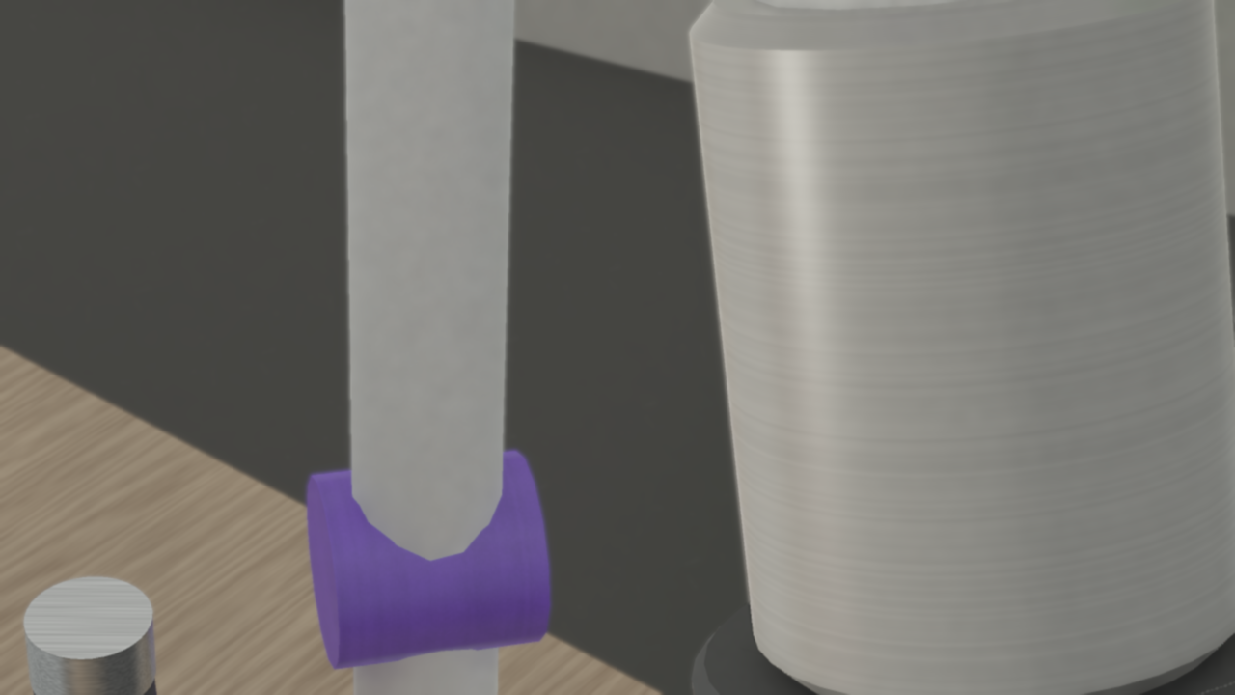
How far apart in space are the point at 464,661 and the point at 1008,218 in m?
0.519

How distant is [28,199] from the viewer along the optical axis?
9.593 feet

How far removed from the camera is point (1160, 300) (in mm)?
285

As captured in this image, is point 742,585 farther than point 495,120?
Yes

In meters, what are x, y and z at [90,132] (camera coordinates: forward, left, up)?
(3.045, 0.589, 0.240)

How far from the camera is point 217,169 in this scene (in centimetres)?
299.2

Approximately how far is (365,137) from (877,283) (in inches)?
16.26

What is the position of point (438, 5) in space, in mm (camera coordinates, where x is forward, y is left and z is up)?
(655, 43, 82)

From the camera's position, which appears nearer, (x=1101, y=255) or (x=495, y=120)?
(x=1101, y=255)

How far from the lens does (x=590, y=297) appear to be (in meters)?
2.813

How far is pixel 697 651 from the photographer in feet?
7.754

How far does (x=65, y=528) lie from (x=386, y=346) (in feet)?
1.185

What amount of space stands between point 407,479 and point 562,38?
2538 millimetres

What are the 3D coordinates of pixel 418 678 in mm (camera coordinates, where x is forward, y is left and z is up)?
(778, 57, -94)

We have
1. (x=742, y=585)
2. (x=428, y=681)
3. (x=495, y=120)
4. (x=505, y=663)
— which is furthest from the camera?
(x=742, y=585)

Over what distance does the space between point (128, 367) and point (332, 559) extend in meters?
1.971

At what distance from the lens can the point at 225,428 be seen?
2.601 meters

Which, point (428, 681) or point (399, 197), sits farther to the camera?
point (428, 681)

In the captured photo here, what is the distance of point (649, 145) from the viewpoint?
3.075 meters

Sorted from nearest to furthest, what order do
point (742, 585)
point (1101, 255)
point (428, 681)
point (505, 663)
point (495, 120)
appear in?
point (1101, 255)
point (495, 120)
point (428, 681)
point (505, 663)
point (742, 585)

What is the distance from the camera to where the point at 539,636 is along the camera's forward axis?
0.778 m

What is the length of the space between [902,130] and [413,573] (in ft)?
1.608

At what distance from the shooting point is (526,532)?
76.0 centimetres
